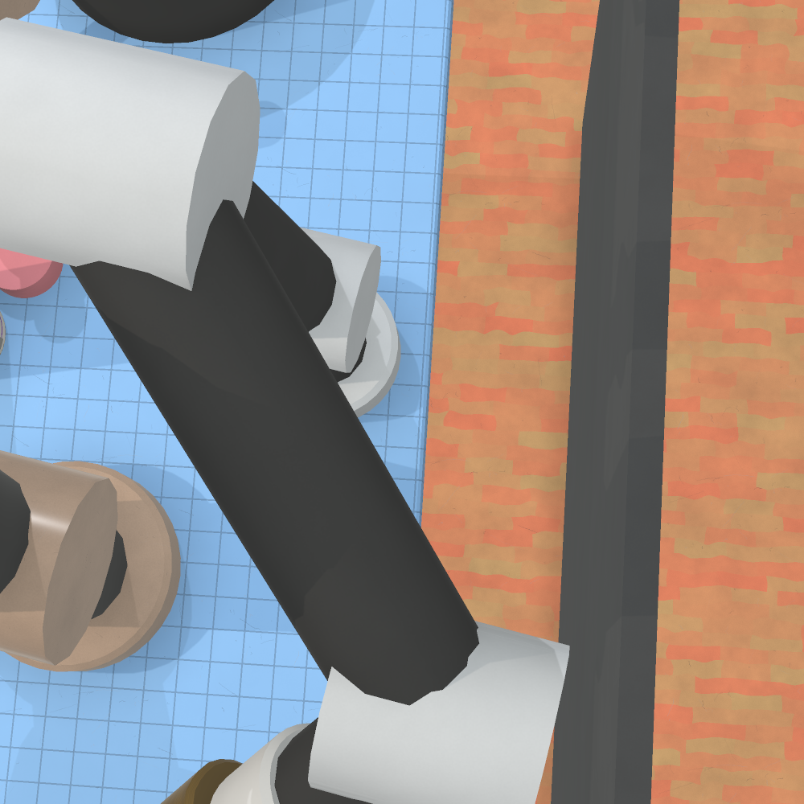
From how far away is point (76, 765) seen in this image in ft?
3.225

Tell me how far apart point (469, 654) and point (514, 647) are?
0.019 metres

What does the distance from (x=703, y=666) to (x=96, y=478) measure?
122.9 centimetres

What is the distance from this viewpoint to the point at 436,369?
6.445 ft

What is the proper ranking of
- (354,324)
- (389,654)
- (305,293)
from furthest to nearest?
(354,324) → (305,293) → (389,654)

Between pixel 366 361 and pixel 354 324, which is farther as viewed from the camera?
pixel 366 361

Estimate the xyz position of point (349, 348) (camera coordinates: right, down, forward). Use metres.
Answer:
(-0.029, -0.029, 0.833)

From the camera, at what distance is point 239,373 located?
0.491 metres

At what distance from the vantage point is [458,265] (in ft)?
6.517

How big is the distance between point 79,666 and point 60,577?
0.200 m

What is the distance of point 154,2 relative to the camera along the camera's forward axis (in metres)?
0.995

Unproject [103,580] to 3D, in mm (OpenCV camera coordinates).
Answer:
(-168, 101, 858)

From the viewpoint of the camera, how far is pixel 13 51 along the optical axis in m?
0.469

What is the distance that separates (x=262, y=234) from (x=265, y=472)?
146 millimetres

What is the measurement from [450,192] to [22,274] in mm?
1053

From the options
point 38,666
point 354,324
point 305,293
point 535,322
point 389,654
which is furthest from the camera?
point 535,322

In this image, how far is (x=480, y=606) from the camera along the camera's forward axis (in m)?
1.909

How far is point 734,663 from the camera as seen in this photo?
1876 mm

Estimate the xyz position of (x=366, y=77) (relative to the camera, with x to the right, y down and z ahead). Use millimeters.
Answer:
(-25, -224, 1051)

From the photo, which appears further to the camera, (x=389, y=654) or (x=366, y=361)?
(x=366, y=361)

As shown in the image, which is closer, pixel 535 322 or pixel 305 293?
pixel 305 293

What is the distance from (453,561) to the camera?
1.921 m

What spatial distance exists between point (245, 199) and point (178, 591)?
1.713ft
